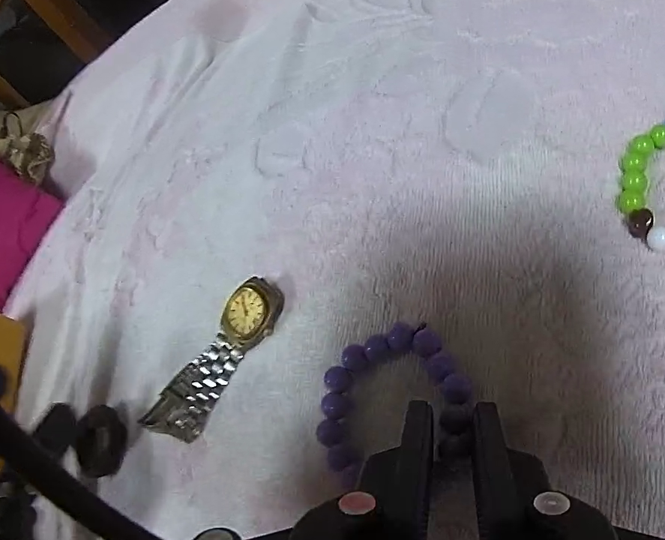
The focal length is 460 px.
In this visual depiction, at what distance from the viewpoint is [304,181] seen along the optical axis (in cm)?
23.0

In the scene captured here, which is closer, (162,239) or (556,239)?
(556,239)

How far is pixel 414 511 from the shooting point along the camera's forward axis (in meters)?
0.07

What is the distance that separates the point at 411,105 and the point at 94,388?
0.26m

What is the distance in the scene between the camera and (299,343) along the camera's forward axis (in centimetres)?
18.0

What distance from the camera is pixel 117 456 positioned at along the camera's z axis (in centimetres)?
21.8

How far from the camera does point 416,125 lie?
0.21m

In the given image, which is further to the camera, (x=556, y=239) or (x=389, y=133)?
(x=389, y=133)

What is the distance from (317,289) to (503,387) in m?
0.09

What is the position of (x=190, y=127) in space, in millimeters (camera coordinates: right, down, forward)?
(-131, -124, 384)

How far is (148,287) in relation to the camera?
0.28 metres

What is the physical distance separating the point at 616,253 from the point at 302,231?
13.4 cm

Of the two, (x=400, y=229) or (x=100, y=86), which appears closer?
(x=400, y=229)

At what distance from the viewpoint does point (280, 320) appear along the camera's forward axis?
0.630 feet

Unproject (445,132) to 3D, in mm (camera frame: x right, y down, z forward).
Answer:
(48, -62, 194)

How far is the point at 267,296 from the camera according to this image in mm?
194

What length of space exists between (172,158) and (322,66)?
0.15 m
